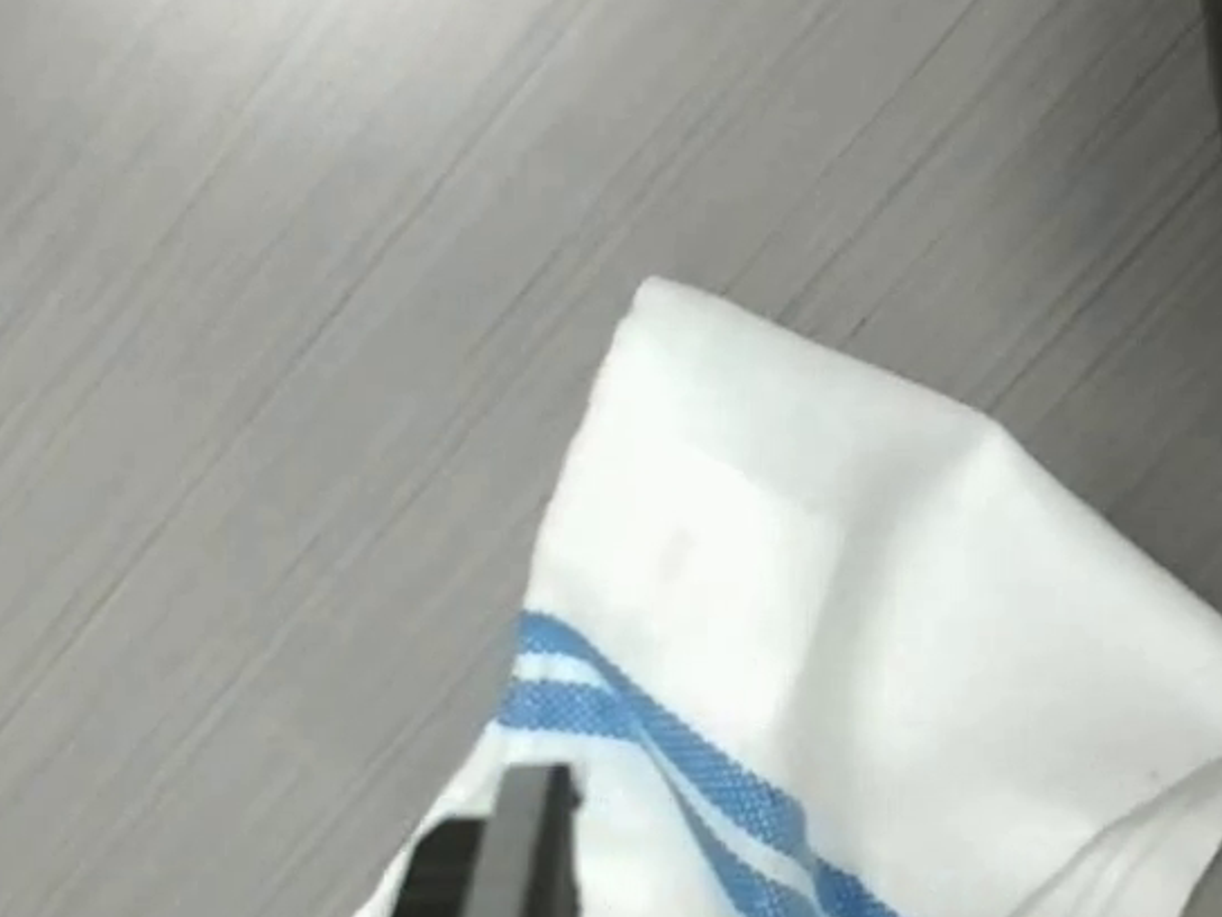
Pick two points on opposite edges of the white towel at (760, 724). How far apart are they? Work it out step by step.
Physical size ≈ 14.8 cm
Edge pixels: (521, 617), (1179, 912)
Apparent size = sqrt((1179 - 521)^2 + (912 - 617)^2) = 721 px
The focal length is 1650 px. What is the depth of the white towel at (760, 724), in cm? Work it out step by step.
Depth = focal length * physical size / apparent size = 1650 * 14.8 / 721 = 33.9 cm
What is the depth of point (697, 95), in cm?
30.0
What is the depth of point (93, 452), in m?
0.32
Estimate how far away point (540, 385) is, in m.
0.32
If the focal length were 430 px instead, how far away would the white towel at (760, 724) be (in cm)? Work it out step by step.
Depth = focal length * physical size / apparent size = 430 * 14.8 / 721 = 8.8 cm
